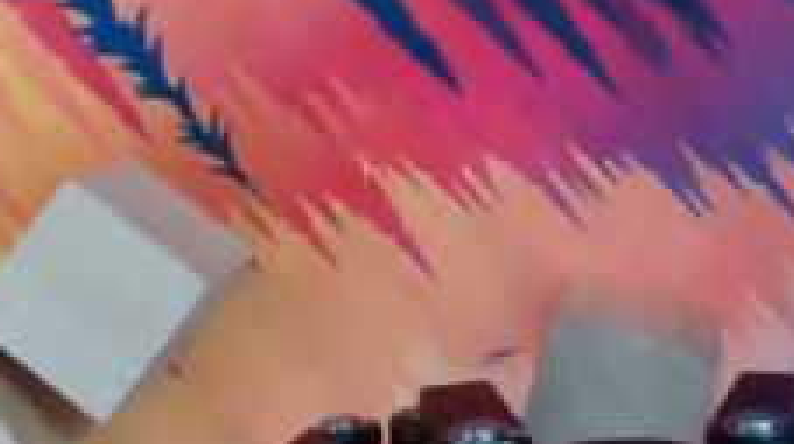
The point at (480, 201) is 0 cm above the work surface.
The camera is 29 cm above the work surface.
